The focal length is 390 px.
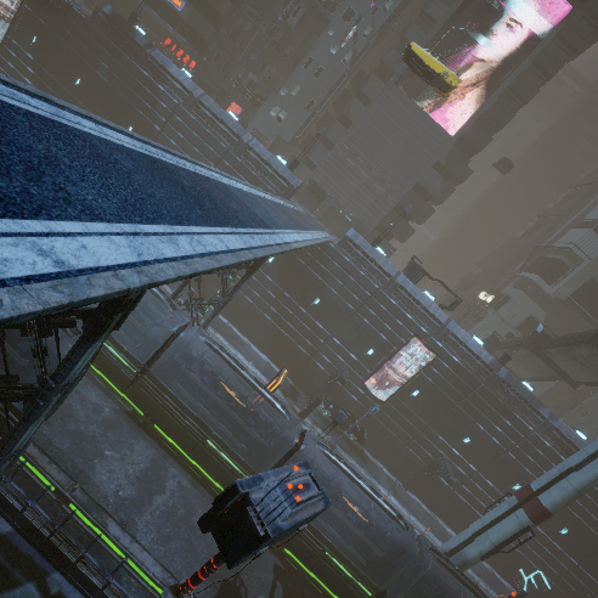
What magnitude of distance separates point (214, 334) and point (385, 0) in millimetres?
38666

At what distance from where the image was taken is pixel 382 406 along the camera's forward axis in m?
36.0

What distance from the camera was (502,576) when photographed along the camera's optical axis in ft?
122

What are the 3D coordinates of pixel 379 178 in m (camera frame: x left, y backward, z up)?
(-8.61, -43.51, 13.06)

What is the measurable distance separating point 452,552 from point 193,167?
86.5 ft

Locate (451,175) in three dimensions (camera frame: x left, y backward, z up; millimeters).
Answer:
(-17015, -45712, 13820)

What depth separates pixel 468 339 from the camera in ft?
114

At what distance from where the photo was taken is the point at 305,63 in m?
44.2

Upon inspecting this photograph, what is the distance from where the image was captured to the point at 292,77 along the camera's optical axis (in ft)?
146

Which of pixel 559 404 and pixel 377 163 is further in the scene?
pixel 559 404

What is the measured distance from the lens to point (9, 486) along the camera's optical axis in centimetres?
1231

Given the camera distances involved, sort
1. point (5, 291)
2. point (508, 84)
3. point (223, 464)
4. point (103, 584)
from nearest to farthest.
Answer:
point (5, 291)
point (103, 584)
point (223, 464)
point (508, 84)

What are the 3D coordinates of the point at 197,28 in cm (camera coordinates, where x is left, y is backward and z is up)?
(1107, -4226, 2902)

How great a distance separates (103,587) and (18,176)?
13290 millimetres

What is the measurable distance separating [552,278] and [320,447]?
44814mm

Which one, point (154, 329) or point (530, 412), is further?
point (530, 412)

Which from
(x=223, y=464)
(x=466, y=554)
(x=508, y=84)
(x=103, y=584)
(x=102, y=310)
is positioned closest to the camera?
(x=102, y=310)

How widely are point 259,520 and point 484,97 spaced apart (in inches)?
2597

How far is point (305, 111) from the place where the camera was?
4491cm

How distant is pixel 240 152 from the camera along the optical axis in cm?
3464

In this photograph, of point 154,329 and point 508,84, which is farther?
point 508,84

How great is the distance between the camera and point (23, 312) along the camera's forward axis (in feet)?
9.19

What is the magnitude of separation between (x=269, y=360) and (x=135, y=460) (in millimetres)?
19096
